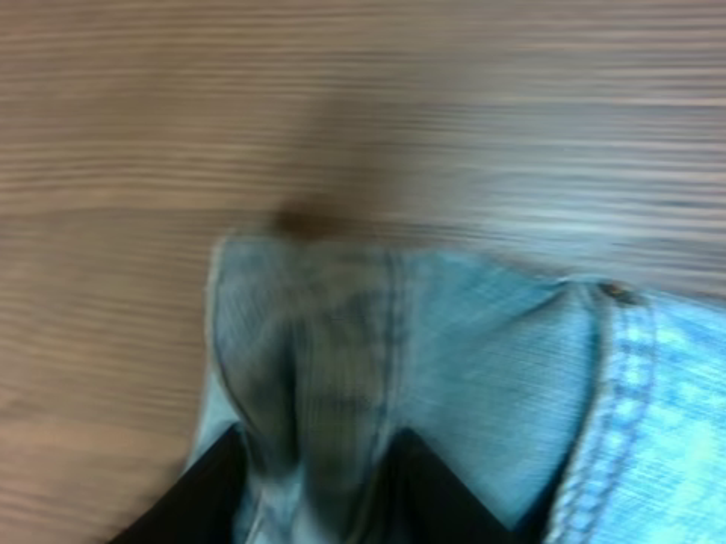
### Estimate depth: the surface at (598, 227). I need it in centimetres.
16.5 cm

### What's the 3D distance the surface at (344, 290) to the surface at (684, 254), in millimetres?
109 mm

